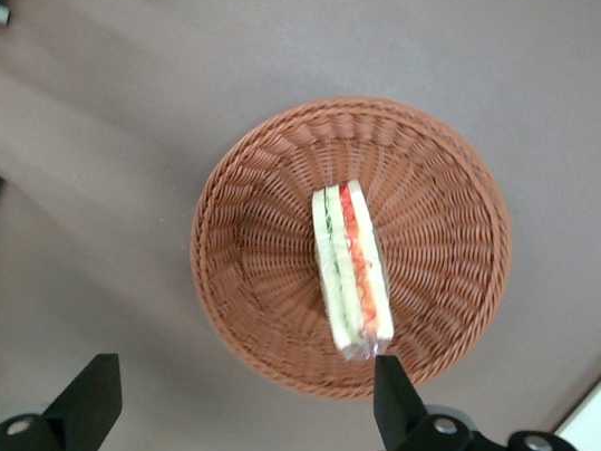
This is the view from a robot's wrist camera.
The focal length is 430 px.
the sandwich at [349, 267] or the surface at [62, 243] in front	sandwich at [349, 267]
the surface at [281, 21] distance to camera (inches)	16.0
camera proximity the surface at [374, 306] vs the surface at [545, 323]	surface at [374, 306]
dist the surface at [374, 306] to the sandwich at [349, 267] (inches)	1.5
depth to the surface at [253, 361] (inches)	16.9
the surface at [283, 50] depth from viewpoint (inches)	16.3
the surface at [230, 209] camera range (inches)	16.6
